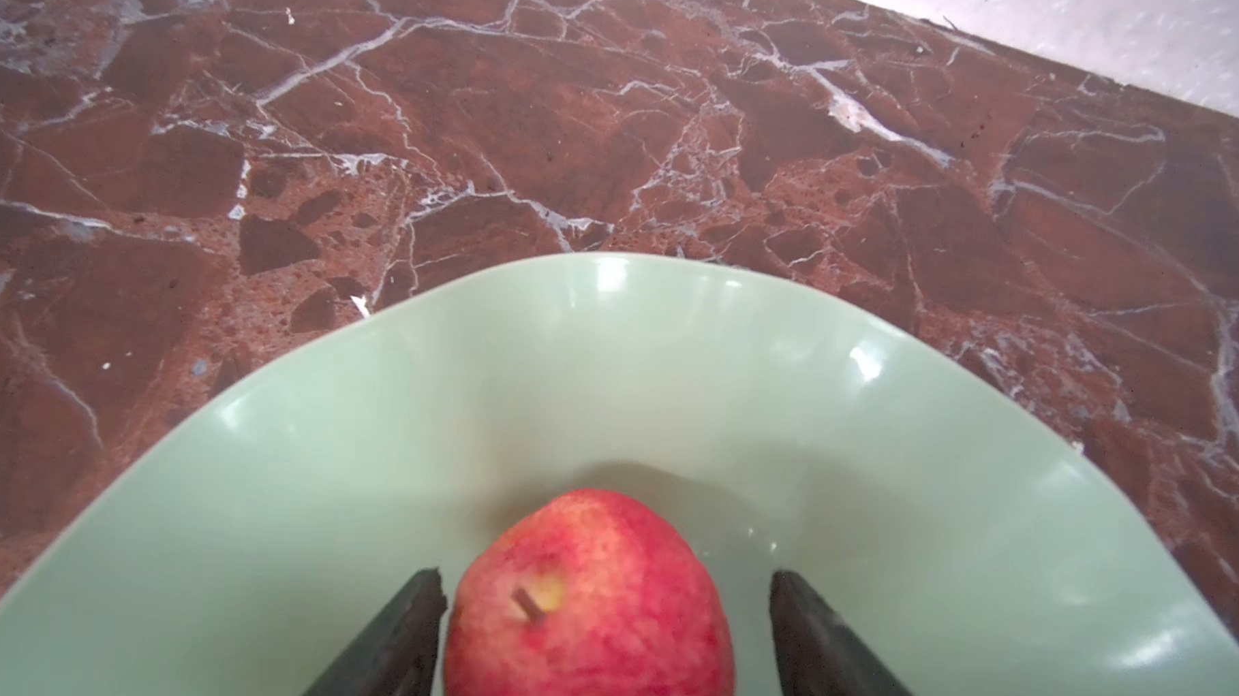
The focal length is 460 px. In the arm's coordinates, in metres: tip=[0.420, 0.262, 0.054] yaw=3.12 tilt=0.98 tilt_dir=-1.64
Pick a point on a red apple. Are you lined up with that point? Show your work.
Red apple: at (591, 618)
Going straight down, the gripper lands at: (594, 592)
Offset right in the picture ≈ -0.002 m
Offset up in the picture ≈ -0.004 m
Picture right, in the arm's axes = (cos(yaw), sin(yaw)) = (cos(3.12), sin(3.12)) = (-1.000, 0.022)
Picture up, in the arm's axes = (-sin(yaw), cos(yaw)) = (-0.022, -1.000)
Move = offset right × picture right + offset up × picture up = -0.002 × (-1.000, 0.022) + (-0.004) × (-0.022, -1.000) = (0.002, 0.004) m
New position = tip + move = (0.420, 0.262) + (0.002, 0.004) = (0.422, 0.266) m
Length of the move = √(0.002² + 0.004²) = 0.004 m
Lined up (within 0.02 m)? 0.004 < 0.02, so yes
